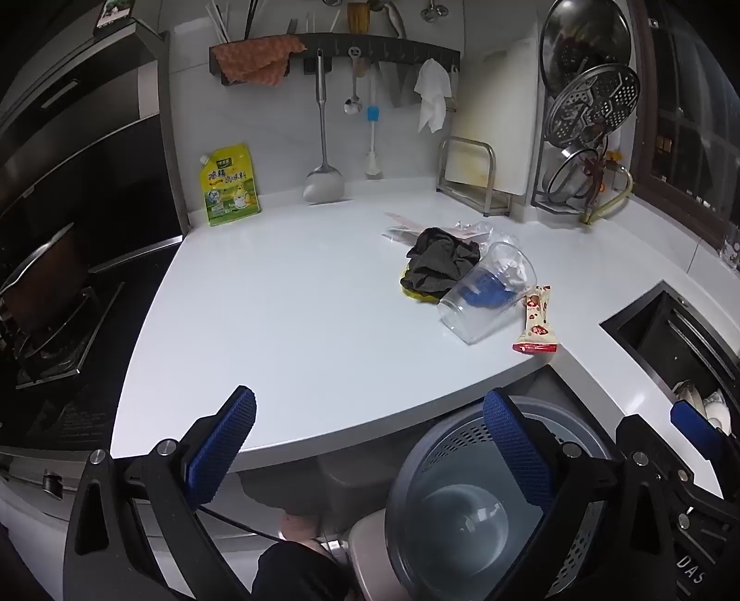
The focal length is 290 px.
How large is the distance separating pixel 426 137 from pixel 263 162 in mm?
428

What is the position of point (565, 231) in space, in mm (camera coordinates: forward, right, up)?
(571, 489, 197)

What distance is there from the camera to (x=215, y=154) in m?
0.504

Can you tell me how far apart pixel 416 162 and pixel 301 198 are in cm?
32.8

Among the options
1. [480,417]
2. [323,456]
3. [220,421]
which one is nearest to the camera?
[220,421]

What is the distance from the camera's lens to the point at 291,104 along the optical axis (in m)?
0.503

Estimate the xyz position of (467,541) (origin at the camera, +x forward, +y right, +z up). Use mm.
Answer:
(326, 157, -375)

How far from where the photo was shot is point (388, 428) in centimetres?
22.9

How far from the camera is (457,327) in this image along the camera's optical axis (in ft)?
0.933

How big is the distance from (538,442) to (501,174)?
0.603 m

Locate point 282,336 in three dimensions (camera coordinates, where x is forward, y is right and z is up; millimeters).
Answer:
(286, -92, -28)

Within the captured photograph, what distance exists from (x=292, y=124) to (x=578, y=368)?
0.703 m

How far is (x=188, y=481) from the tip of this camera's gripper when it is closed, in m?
0.091

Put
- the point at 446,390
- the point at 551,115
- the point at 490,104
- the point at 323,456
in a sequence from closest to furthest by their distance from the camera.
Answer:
the point at 446,390, the point at 323,456, the point at 551,115, the point at 490,104

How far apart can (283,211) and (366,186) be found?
0.224 metres

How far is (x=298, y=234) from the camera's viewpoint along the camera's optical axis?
49.9 cm

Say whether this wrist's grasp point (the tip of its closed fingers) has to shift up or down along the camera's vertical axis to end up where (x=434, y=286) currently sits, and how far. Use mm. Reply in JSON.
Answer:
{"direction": "up", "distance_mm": 60}

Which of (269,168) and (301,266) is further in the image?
(269,168)

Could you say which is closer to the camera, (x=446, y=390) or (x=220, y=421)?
(x=220, y=421)

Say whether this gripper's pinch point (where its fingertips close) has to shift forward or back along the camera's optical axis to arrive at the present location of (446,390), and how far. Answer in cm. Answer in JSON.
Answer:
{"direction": "forward", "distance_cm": 10.3}

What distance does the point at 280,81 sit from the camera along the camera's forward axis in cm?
41.1

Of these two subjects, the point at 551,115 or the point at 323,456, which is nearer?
the point at 323,456

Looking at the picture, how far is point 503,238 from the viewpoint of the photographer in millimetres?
341

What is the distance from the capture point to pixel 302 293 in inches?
13.69

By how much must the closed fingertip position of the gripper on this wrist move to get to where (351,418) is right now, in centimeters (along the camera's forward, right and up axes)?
(8.2, -1.5, -5.1)

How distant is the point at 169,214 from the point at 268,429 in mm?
545

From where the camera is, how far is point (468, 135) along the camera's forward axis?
57.9cm
